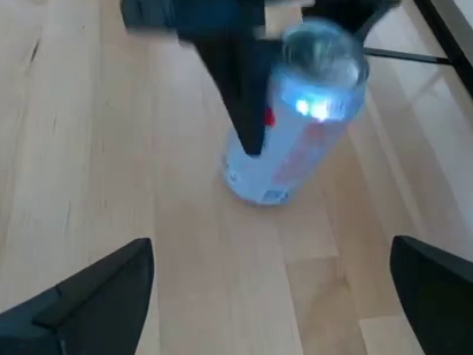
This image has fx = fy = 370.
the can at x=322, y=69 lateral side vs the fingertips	Right.
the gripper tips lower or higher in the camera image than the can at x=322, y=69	Lower.
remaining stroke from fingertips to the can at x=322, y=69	116 millimetres.
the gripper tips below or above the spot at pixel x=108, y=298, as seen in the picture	Above.
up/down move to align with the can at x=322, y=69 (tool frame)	49 millimetres up.
